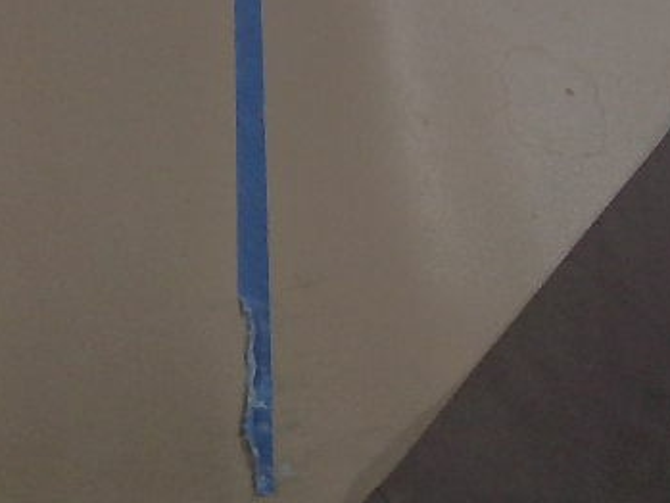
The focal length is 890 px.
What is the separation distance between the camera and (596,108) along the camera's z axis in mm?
333

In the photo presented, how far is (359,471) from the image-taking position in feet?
0.87

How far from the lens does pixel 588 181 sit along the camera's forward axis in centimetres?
31.9

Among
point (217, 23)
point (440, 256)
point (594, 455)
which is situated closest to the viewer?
point (594, 455)

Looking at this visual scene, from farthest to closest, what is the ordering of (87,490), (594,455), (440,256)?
(440,256) > (594,455) > (87,490)

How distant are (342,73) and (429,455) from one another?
14.0cm

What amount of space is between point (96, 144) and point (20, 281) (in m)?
0.05

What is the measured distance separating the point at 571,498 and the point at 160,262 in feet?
0.47

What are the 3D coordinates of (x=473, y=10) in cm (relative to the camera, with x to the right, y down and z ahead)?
(5.4, -9.5, 34.6)

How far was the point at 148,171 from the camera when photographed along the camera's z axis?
0.976ft

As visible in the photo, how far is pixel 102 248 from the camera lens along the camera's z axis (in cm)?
28.4

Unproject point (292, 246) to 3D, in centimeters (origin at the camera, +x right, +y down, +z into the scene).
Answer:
(-1.4, -0.2, 29.2)

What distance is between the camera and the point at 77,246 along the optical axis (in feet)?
0.93

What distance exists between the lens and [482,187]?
0.31 m

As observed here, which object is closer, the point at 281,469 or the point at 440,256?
the point at 281,469

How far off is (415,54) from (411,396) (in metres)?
0.13

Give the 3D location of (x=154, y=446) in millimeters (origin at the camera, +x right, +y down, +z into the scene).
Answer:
(-51, 55, 260)

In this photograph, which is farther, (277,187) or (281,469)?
(277,187)

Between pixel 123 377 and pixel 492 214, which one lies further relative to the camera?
pixel 492 214

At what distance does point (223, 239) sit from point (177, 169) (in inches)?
1.18

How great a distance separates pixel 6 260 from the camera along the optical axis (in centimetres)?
27.9

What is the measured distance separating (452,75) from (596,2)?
0.08 metres

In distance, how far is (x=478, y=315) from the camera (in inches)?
11.43
